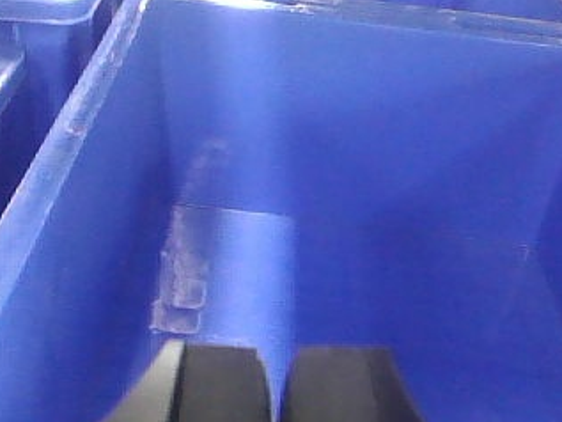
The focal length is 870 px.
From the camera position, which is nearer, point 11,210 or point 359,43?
point 11,210

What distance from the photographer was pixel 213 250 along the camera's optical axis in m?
0.632

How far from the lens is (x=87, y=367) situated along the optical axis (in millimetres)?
461

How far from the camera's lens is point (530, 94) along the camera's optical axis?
0.624 meters

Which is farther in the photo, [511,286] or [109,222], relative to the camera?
[511,286]

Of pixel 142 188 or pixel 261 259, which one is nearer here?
pixel 142 188

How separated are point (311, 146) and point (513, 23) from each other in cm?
16.6

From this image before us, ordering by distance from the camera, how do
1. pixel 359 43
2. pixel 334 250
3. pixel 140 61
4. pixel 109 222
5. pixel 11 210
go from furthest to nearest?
pixel 334 250
pixel 359 43
pixel 140 61
pixel 109 222
pixel 11 210

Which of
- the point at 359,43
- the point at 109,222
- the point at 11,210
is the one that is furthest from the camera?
the point at 359,43

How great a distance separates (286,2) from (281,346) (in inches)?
9.32

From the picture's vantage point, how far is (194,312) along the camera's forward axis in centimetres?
57.0

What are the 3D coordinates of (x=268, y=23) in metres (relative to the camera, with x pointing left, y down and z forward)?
(0.009, -0.129, 0.601)

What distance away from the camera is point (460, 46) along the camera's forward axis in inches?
23.91

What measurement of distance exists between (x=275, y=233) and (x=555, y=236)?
0.203 metres

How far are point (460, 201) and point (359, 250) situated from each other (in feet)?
0.284

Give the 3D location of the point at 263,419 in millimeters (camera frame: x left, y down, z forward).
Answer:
(2, 24, 101)

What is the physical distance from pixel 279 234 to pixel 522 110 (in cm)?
19.6

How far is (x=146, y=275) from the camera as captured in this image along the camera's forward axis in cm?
59.0

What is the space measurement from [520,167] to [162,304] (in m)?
0.282

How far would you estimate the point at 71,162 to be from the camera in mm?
398

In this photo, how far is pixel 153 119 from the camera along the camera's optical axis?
23.78 inches

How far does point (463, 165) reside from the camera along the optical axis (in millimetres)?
653

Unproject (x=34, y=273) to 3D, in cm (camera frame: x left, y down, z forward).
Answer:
(9.9, 2.5, 34.8)
